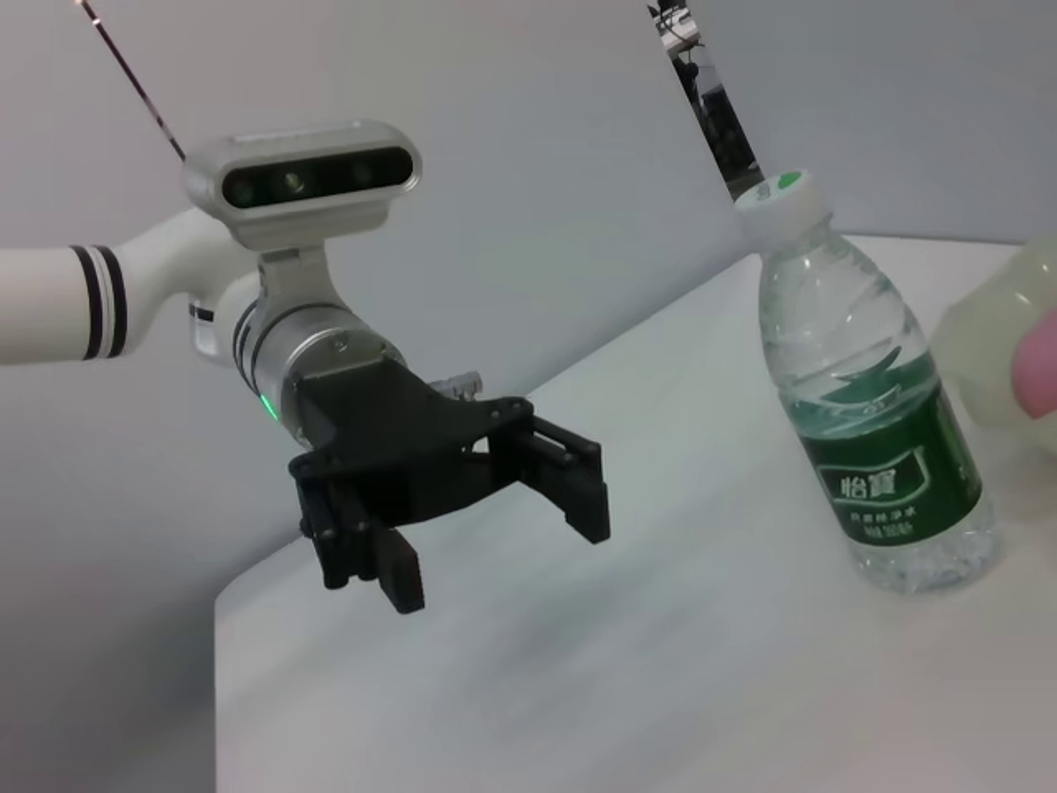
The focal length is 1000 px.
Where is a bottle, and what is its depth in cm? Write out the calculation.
Position in the image: (866, 413)
Edge pixels: (777, 179), (940, 587)
Size in the image = √((940 - 777)² + (587 - 179)²) = 439 px
Actual size ≈ 18.2 cm
Depth = focal length · actual size / size in the image = 1000 · 18.2 / 439 = 41.5 cm
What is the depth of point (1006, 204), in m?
0.666
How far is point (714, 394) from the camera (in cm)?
70.4
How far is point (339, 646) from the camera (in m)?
0.641
